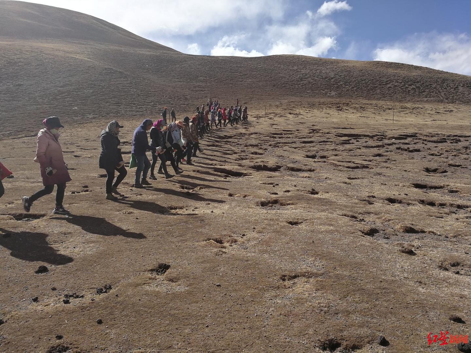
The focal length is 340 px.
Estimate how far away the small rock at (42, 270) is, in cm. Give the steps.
Edge pixels: (34, 272), (48, 269)
True size ≈ 19.2 cm
Size in pixels = √((48 − 34)² + (272 − 269)²) = 14 px
Distance = focal length × true size ÷ size in pixels = 340 × 19.2 ÷ 14 = 466.3 cm
